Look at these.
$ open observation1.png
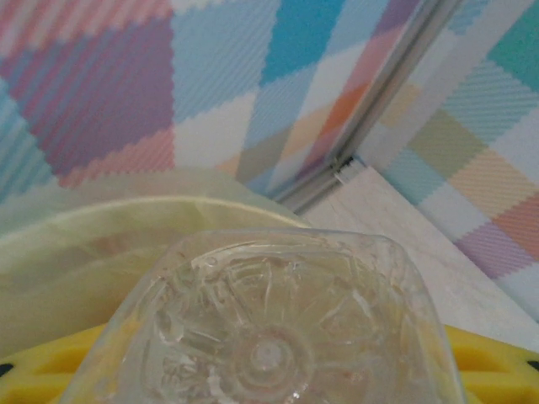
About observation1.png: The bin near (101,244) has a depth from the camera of 17.4 cm.
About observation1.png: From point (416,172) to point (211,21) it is 47.3 cm.
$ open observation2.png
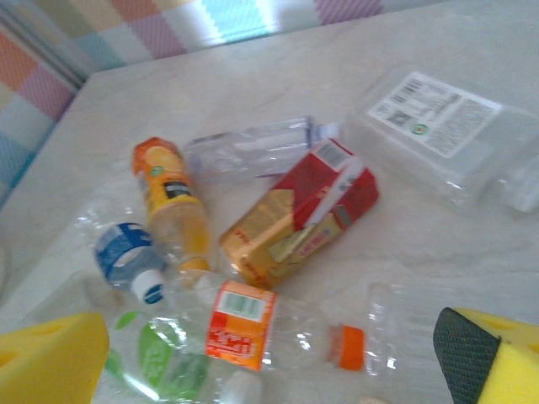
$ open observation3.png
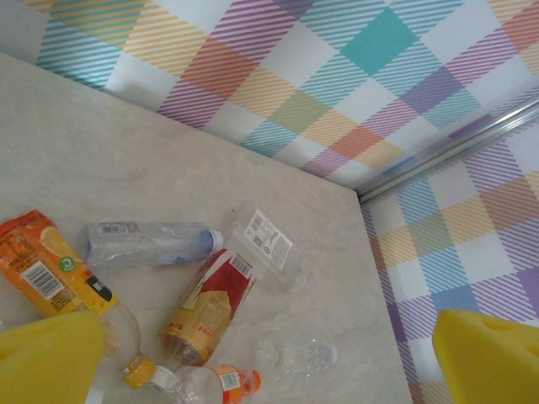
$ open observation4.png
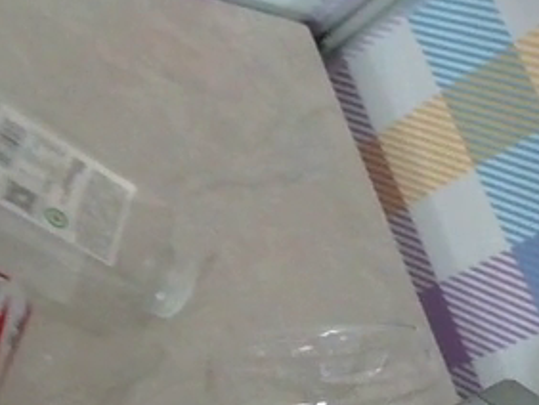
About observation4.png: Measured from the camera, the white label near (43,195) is 40.4 cm away.
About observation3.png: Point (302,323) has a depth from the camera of 56.1 cm.
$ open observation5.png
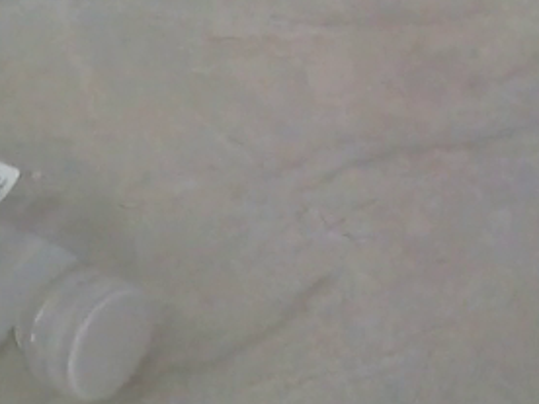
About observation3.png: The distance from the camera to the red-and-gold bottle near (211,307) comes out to 39.1 cm.
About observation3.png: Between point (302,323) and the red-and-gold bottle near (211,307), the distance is 22.7 cm.
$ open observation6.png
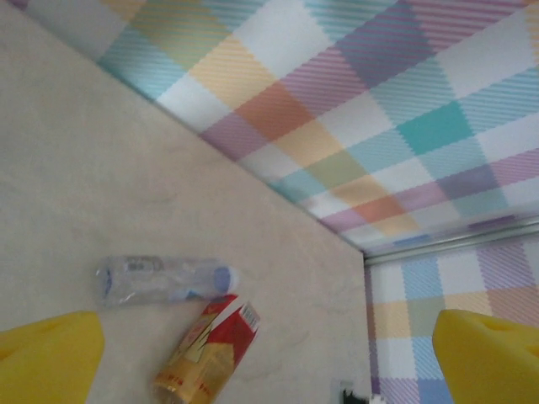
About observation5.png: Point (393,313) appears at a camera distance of 26.5 cm.
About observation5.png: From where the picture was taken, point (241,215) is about 30.5 cm away.
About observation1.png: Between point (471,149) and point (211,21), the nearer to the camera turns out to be point (211,21).
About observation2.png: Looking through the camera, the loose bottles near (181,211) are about 34.1 cm away.
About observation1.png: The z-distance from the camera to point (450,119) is 48.1 cm.
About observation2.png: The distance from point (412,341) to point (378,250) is 7.6 cm.
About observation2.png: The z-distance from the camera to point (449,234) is 27.1 cm.
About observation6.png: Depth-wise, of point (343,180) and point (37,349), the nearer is point (37,349).
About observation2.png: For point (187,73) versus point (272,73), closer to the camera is point (272,73).
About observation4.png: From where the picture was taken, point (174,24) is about 64.0 cm away.
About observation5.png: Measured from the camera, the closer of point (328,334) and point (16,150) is point (328,334).
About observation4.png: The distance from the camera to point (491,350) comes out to 72.8 cm.
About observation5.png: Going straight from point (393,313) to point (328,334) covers 2.4 cm.
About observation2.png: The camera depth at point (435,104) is 27.6 cm.
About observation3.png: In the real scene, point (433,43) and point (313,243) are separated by 40.6 cm, point to point.
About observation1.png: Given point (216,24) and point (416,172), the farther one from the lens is point (416,172).
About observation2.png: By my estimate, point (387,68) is 38.5 cm from the camera.
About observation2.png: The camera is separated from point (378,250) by 28.9 cm.
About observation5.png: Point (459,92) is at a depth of 33.0 cm.
